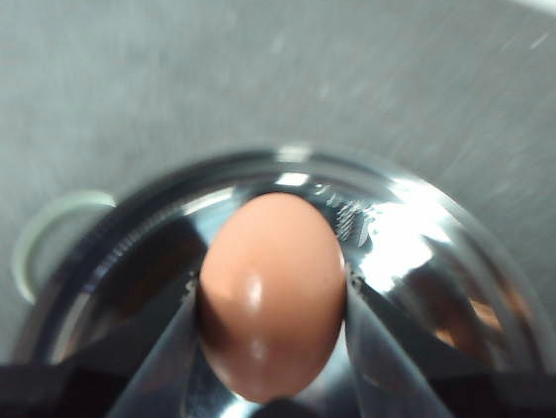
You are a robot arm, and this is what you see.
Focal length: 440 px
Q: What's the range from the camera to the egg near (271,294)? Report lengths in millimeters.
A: about 110 millimeters
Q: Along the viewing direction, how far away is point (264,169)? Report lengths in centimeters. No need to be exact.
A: about 23 centimeters
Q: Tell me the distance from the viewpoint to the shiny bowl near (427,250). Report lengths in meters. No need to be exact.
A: about 0.21 meters
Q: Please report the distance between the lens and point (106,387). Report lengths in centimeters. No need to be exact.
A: about 7 centimeters
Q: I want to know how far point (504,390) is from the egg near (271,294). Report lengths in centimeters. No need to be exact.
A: about 6 centimeters
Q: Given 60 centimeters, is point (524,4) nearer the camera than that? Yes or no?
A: yes
